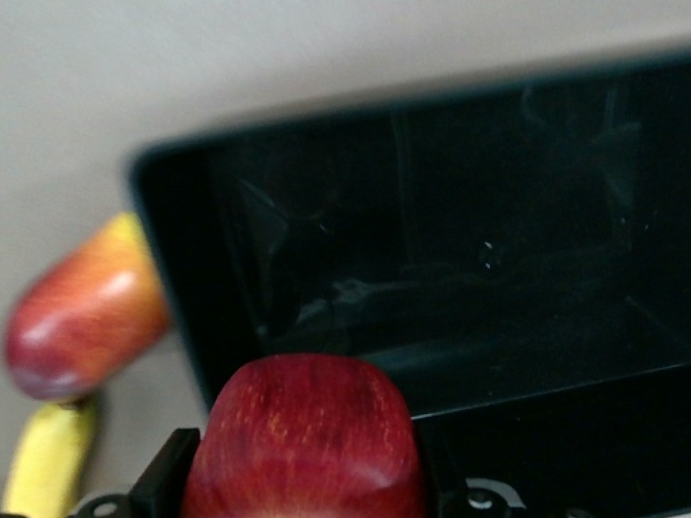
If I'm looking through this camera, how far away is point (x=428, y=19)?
about 25.8 centimetres
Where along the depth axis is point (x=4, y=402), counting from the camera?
about 32.6 centimetres
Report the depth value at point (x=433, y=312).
about 32.9 centimetres
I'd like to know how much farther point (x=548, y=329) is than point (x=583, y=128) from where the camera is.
about 5.6 centimetres
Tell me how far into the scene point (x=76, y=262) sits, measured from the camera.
about 25.1 centimetres
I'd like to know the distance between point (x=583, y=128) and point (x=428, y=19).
about 10.7 centimetres
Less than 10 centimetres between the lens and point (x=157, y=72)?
nope
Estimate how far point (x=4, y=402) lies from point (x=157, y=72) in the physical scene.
about 23.0 centimetres
